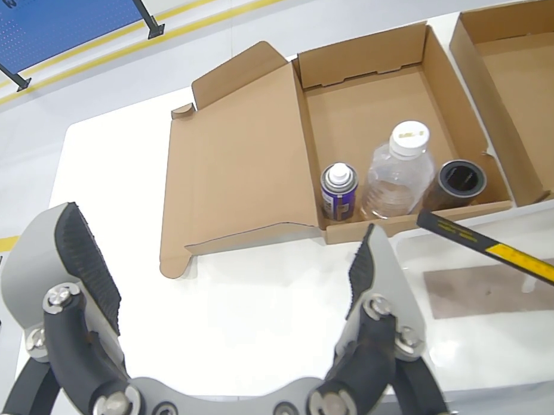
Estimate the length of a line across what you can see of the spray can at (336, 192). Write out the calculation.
True span ≈ 4.2 cm
Edges: (321, 192), (356, 192)
Span in the image = 356 - 321 = 35 px
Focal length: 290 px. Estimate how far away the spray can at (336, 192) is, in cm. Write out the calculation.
Distance = focal length * true span / span in the image = 290 * 4.2 / 35 = 34.8 cm
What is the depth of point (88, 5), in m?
2.102
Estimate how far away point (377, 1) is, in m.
1.685
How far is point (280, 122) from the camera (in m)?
0.453
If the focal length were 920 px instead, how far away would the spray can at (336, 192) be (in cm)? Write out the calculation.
Distance = focal length * true span / span in the image = 920 * 4.2 / 35 = 110.4 cm
